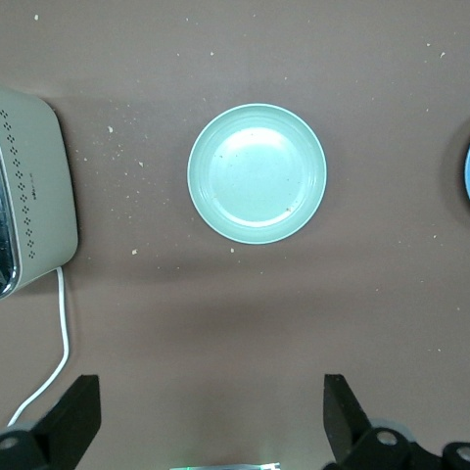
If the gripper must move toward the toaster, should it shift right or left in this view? left
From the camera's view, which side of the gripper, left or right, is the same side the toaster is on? left
